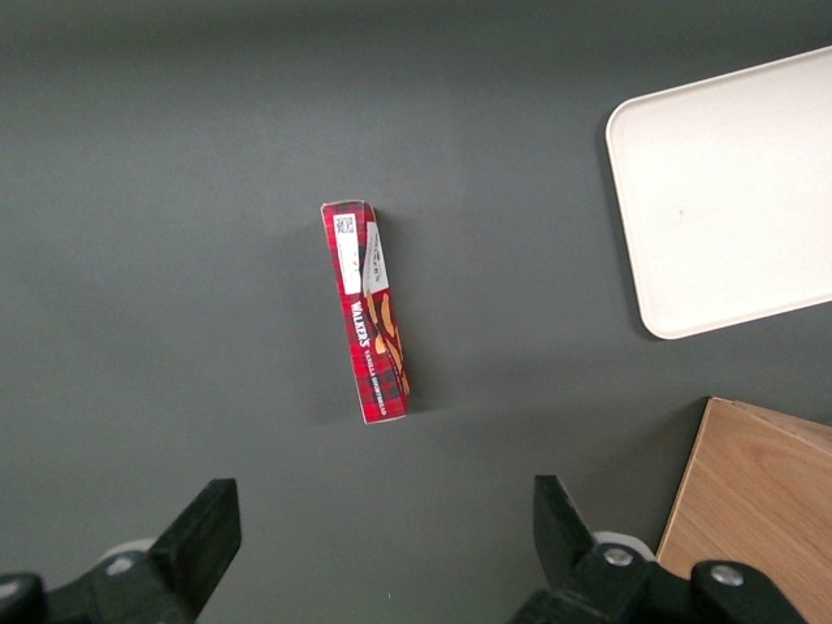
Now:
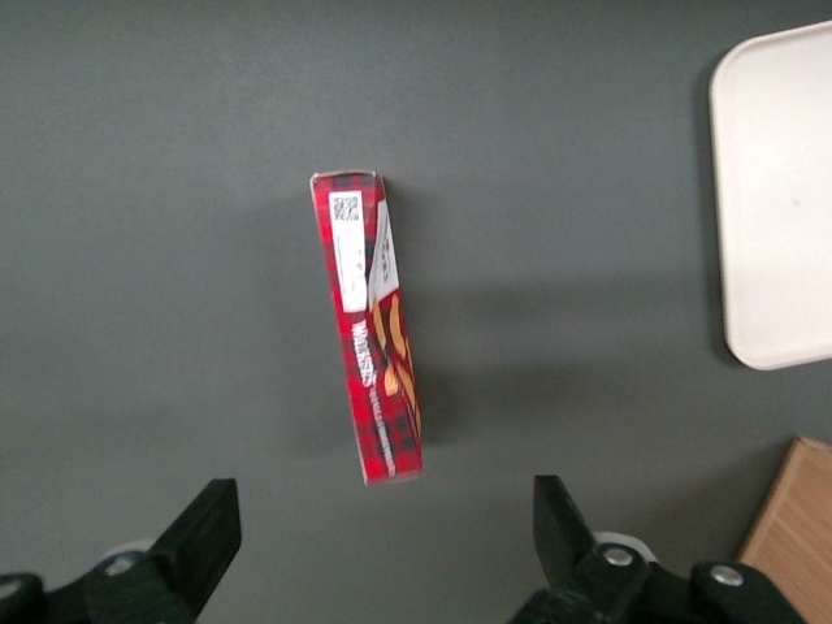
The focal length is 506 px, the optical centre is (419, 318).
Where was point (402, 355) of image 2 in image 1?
[391, 335]
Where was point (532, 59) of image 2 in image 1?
[476, 120]
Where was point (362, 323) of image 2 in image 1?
[357, 303]
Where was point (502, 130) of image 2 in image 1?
[458, 171]
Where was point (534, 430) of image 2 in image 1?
[499, 396]
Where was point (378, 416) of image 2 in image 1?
[372, 369]
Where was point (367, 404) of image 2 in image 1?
[363, 361]
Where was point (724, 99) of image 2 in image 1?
[617, 141]
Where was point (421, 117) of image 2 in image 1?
[399, 164]
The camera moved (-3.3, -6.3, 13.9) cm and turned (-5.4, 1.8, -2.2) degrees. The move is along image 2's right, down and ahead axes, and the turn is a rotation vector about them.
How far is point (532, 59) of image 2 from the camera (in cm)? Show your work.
In image 1: (476, 120)
Lens distortion: small
With the camera's turn undone = (476, 120) rotated by (5.4, -1.8, 2.2) degrees = (471, 66)
Parallax in x = 471 - 532 = -61 px
Pixels from centre = 471 - 419 = 52 px
Depth = (focal length · move right - pixels from centre · move ahead) / parallax = (506 · (-3.3) - 52 · 13.9) / (-61) = (-1669.8 - 722.8) / (-61) = -2392.6 / (-61) = 39.2 cm
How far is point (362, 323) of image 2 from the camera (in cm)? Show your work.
In image 1: (357, 303)
Lens distortion: small
With the camera's turn undone = (357, 303) rotated by (5.4, -1.8, 2.2) degrees = (342, 252)
Parallax in y = 252 - 323 = -71 px
Pixels from centre = 252 - 318 = -66 px
Depth = (focal length · move down - pixels from centre · move ahead) / parallax = (506 · (-6.3) - (-66) · 13.9) / (-71) = (-3187.8 - (-917.4)) / (-71) = -2270.4 / (-71) = 32.0 cm
